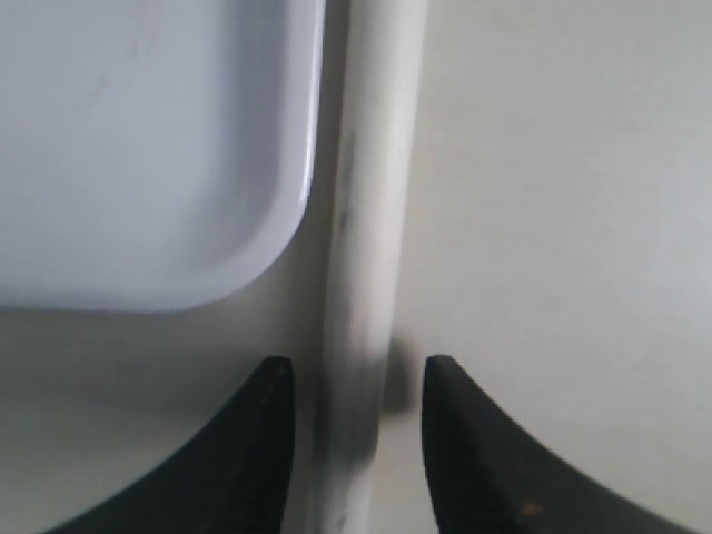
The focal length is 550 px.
Q1. How should I move, left or right, to get my gripper in line with the white tray located at (159, 117)?
[A] right
[B] left
A1. [B] left

Q2. How far is the white tray located at (159, 117) in front of your fingers, counting only the gripper's forward direction (cm)? Roughly is fine.
A2. 1 centimeter.

